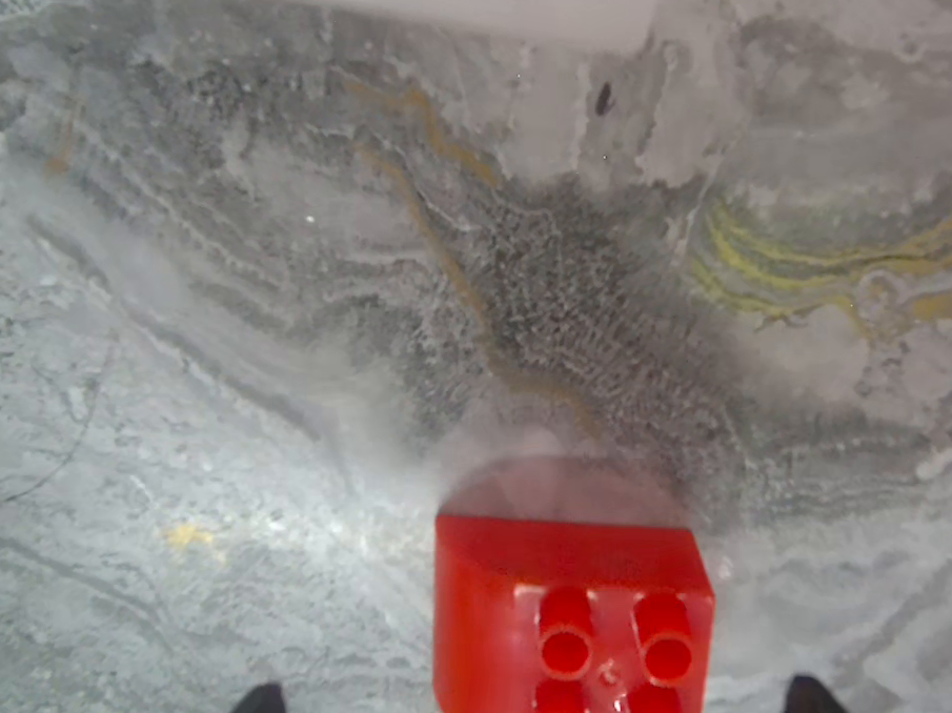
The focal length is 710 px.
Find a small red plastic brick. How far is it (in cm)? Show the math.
Location: (569, 610)
Edges: (435, 638), (708, 655)
Apparent size = √((708 − 435)² + (655 − 638)²) = 274 px
Real size ≈ 4.7 cm
Distance from the camera = focal length × real size / apparent size = 710 × 4.7 / 274 = 12.2 cm
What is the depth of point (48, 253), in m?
0.123
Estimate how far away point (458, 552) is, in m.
0.124
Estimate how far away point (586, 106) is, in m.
0.115
